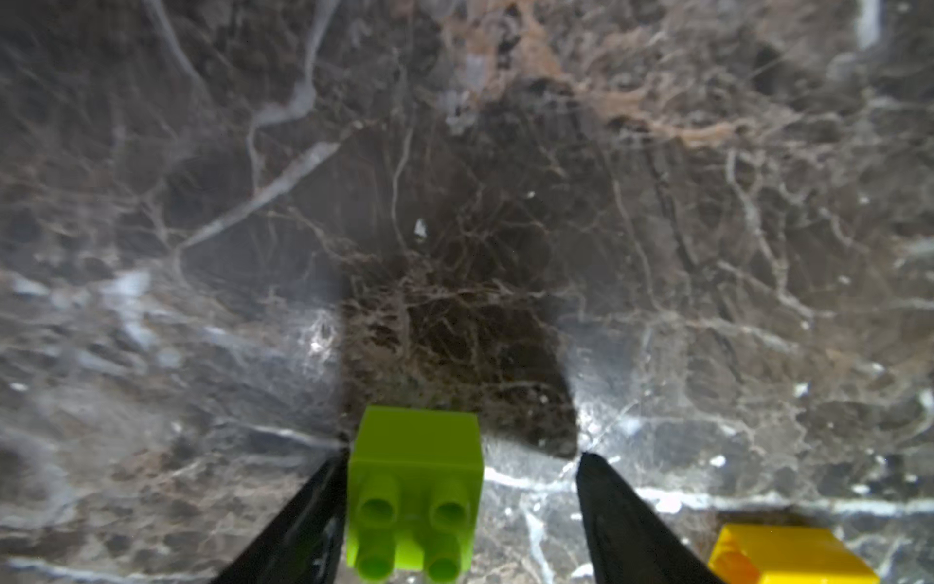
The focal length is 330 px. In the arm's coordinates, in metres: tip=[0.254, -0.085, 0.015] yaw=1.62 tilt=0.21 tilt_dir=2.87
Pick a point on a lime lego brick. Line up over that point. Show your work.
Lime lego brick: pixel (414, 495)
Going straight down, the gripper lands at: (459, 468)
Gap right in the image ≈ -0.012 m
Gap up in the image ≈ 0.010 m (as if seen from straight overhead; perspective puts the point's pixel below the landing spot)
Image right, in the arm's axes = (cos(yaw), sin(yaw)) = (cos(1.62), sin(1.62)) = (-0.049, 0.999)
Image up, in the arm's axes = (-sin(yaw), cos(yaw)) = (-0.999, -0.049)
Move = gap right × image right + gap up × image up = -0.012 × (-0.049, 0.999) + 0.010 × (-0.999, -0.049) = (-0.009, -0.012) m
Goal = tip + move = (0.254, -0.085) + (-0.009, -0.012) = (0.245, -0.097) m
Length of the move = √((-0.009)² + (-0.012)²) = 0.015 m
Lined up already (within 0.02 m)? 0.015 < 0.02, so yes
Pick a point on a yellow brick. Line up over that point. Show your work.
Yellow brick: pixel (788, 556)
Going straight down, the gripper lands at: (459, 468)
Gap right in the image ≈ 0.103 m
Gap up in the image ≈ -0.031 m
Image right, in the arm's axes = (cos(yaw), sin(yaw)) = (cos(1.62), sin(1.62)) = (-0.049, 0.999)
Image up, in the arm's axes = (-sin(yaw), cos(yaw)) = (-0.999, -0.049)
Move = gap right × image right + gap up × image up = 0.103 × (-0.049, 0.999) + (-0.031) × (-0.999, -0.049) = (0.026, 0.104) m
Goal = tip + move = (0.254, -0.085) + (0.026, 0.104) = (0.280, 0.019) m
Length of the move = √(0.026² + 0.104²) = 0.107 m
Lined up already (within 0.02 m)? 0.107 ≥ 0.02, so no
